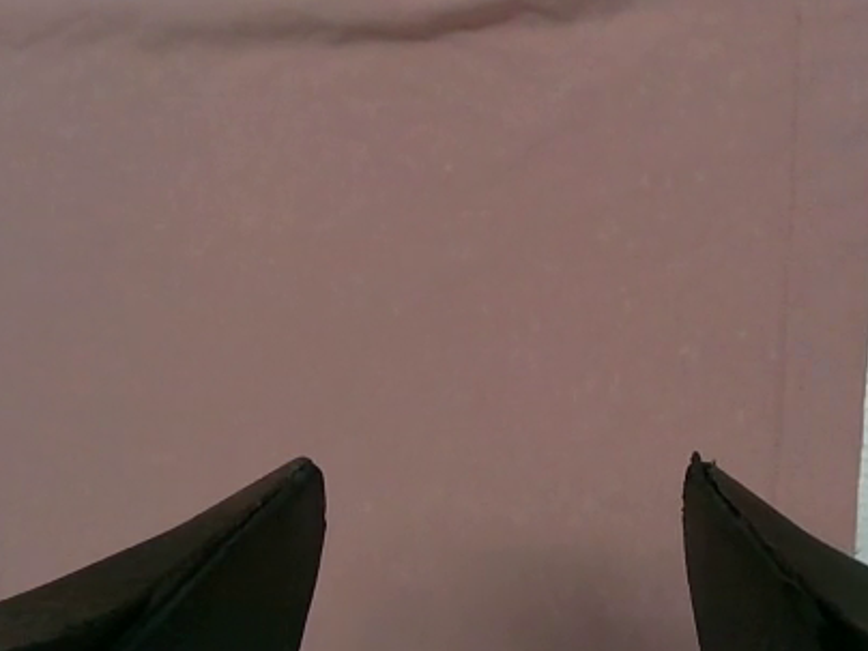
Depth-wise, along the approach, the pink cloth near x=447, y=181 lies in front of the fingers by 0.15 metres.
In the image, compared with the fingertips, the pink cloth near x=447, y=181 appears higher.
